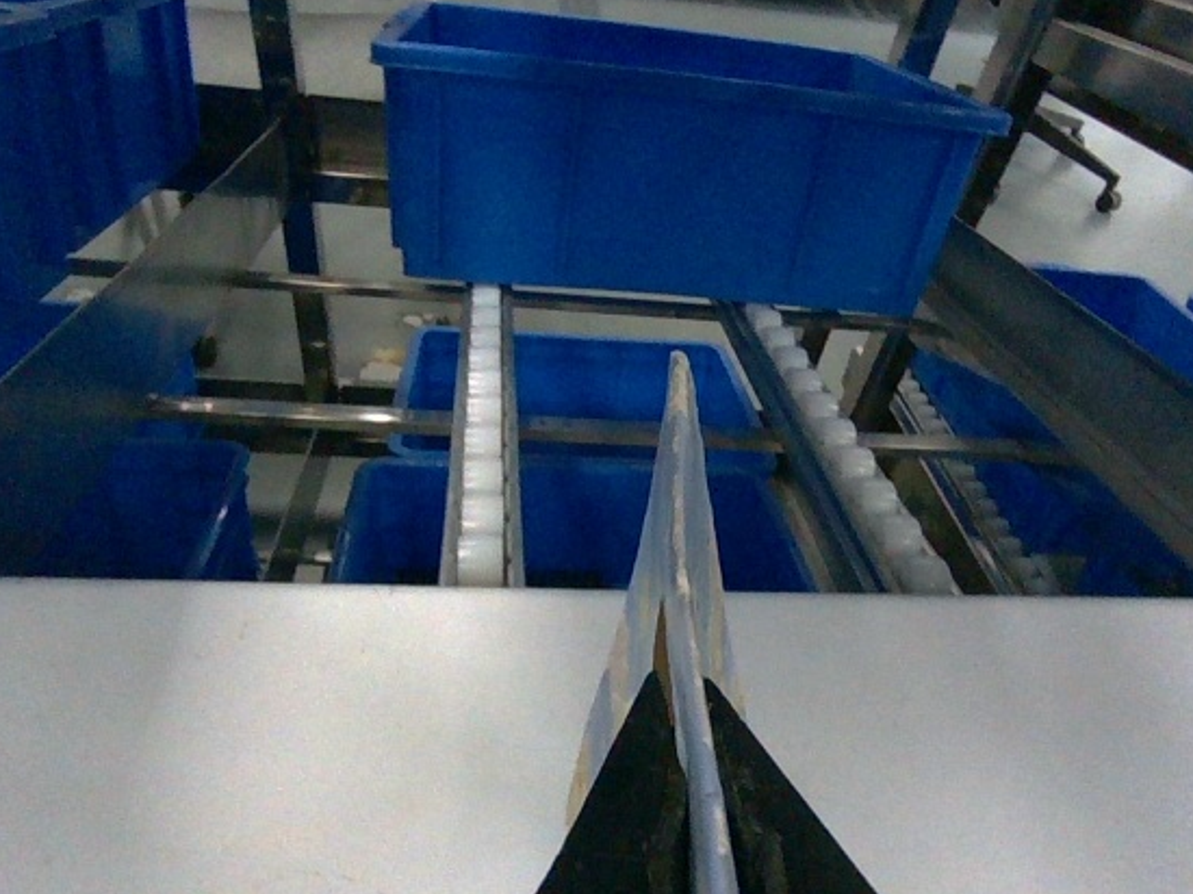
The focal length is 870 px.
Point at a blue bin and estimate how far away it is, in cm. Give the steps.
Position in the image: (569, 152)
Endpoints: (388, 137), (963, 182)
Apparent size = √((963 − 388)² + (182 − 137)²) = 577 px
Actual size ≈ 43.8 cm
Depth = focal length × actual size / apparent size = 870 × 43.8 / 577 = 66.0 cm
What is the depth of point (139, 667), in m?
0.288
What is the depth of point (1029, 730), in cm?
31.4
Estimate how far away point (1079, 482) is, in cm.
62.1
